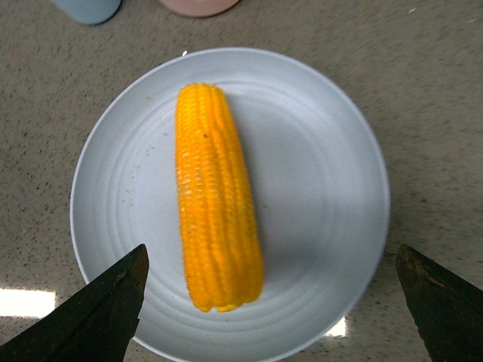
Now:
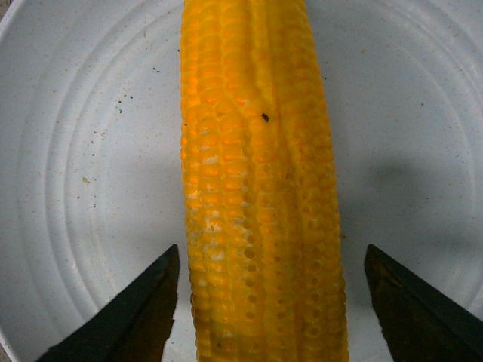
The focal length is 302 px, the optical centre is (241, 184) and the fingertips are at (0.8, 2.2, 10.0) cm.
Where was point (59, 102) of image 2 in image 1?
[118, 152]
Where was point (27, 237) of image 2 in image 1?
[96, 220]
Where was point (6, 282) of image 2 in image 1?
[84, 242]
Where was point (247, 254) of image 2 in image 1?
[199, 188]
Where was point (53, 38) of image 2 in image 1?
[119, 122]
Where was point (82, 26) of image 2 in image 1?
[133, 117]
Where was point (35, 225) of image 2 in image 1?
[100, 214]
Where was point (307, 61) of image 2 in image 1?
[223, 115]
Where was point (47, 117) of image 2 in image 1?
[112, 159]
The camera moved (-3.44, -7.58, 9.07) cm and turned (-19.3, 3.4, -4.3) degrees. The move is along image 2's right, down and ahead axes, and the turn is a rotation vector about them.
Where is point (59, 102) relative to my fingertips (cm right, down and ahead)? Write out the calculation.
Match in image 1: (118, 152)
Lens distortion: small
With the camera's turn undone = (118, 152) rotated by (19.3, -3.4, 4.3) degrees = (89, 27)
Shift in y = 27 - 102 = -75 px
Pixels from centre = 27 - 184 = -157 px
Depth = (focal length × move down - pixels from centre × move ahead) / shift = (302 × (-7.58) - (-157) × 9.07) / (-75) = (-2289.16 - (-1423.99)) / (-75) = -865.17 / (-75) = 11.5 cm
Right of the camera = (x - centre x) × depth / focal length = (59 - 241) × 11.5 / 302 = -6.9 cm
Down from the camera = (y - centre y) × depth / focal length = (102 - 184) × 11.5 / 302 = -3.1 cm
From the fingertips = (right, down, depth) - fingertips = (-6.9, -3.1, 11.5) - (0.8, 2.2, 10.0) = (-7.7, -5.3, 1.5) cm
Between the fingers? no
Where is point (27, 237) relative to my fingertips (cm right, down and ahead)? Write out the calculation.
Match in image 1: (96, 220)
Lens distortion: small
With the camera's turn undone = (96, 220) rotated by (19.3, -3.4, 4.3) degrees = (71, 104)
Shift in y = 104 - 237 = -133 px
Pixels from centre = 104 - 184 = -80 px
Depth = (focal length × move down - pixels from centre × move ahead) / shift = (302 × (-7.58) - (-80) × 9.07) / (-133) = (-2289.16 - (-725.6)) / (-133) = -1563.56 / (-133) = 11.8 cm
Right of the camera = (x - centre x) × depth / focal length = (27 - 241) × 11.8 / 302 = -8.4 cm
Down from the camera = (y - centre y) × depth / focal length = (237 - 184) × 11.8 / 302 = 2.1 cm
From the fingertips = (right, down, depth) - fingertips = (-8.4, 2.1, 11.8) - (0.8, 2.2, 10.0) = (-9.2, -0.1, 1.8) cm
Between the fingers? no
